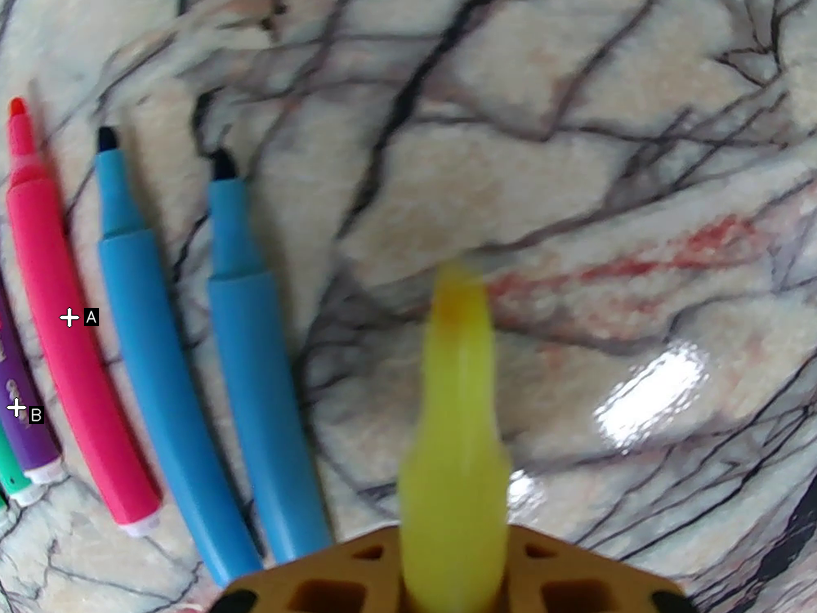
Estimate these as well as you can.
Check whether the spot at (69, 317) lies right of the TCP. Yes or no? No
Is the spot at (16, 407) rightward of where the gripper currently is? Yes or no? No
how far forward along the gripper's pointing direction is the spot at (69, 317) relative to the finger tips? 3.0 centimeters
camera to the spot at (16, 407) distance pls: 11.2 centimeters
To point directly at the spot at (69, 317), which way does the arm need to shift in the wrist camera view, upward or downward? Up
